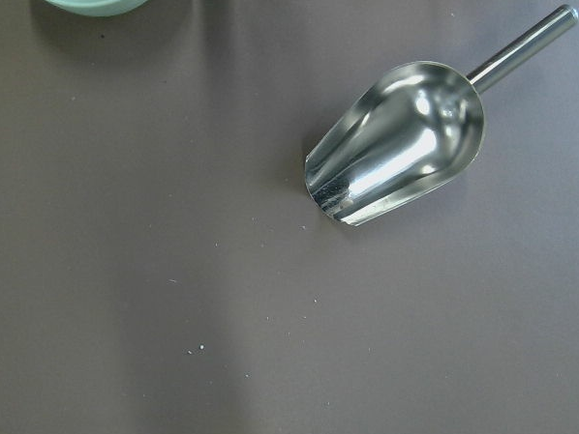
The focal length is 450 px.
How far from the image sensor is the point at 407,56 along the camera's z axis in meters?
0.39

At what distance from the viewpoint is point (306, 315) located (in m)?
0.38

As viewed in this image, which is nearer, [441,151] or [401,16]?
[441,151]

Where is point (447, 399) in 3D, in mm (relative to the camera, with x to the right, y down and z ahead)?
(136, 157, 384)

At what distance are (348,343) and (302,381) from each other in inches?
1.97

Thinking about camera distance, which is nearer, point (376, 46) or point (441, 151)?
point (441, 151)

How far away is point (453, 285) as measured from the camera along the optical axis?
0.39 metres

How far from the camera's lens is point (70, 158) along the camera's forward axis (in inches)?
14.86

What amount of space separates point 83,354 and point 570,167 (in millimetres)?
448

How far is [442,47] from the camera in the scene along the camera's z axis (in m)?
0.39

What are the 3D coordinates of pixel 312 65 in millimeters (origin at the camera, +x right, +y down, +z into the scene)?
(20, -131, 385)

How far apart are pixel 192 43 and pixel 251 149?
4.10 inches

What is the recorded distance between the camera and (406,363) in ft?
1.26

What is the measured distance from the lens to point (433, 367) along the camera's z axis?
38.4 centimetres

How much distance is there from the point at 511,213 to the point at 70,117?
38.7 centimetres

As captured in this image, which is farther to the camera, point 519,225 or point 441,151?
point 519,225

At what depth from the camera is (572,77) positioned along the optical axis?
39.2cm
